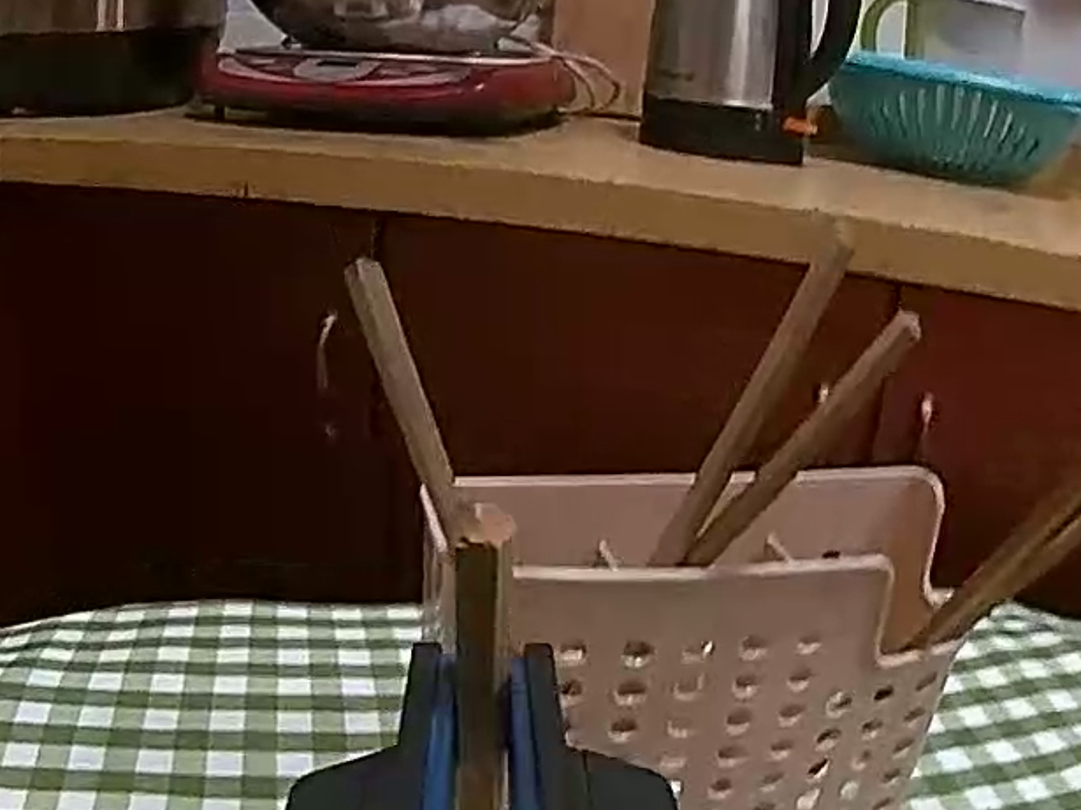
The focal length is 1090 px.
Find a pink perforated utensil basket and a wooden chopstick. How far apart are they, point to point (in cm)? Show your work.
Pink perforated utensil basket: at (742, 677), depth ~ 31.9 cm
Wooden chopstick: at (830, 264), depth ~ 26.3 cm
Gap in the image plane ~ 11.9 cm
Depth gap = 31.9 - 26.3 = 5.6 cm
Total distance = sqrt(gap in the image plane**2 + depth gap**2) = sqrt(11.9**2 + 5.6**2) = 13.2 cm
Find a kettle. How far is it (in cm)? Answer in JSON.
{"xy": [742, 51], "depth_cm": 85.4}
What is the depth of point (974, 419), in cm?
70.3
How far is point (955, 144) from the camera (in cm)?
92.2
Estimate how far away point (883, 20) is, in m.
0.96
